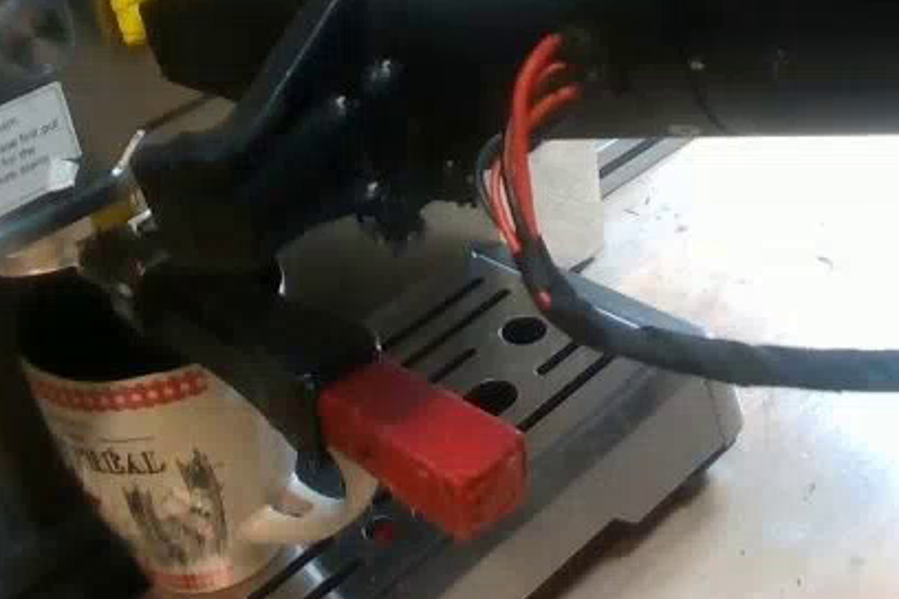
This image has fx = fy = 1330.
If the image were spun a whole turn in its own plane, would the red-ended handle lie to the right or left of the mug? right
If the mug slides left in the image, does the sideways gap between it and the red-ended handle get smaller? no
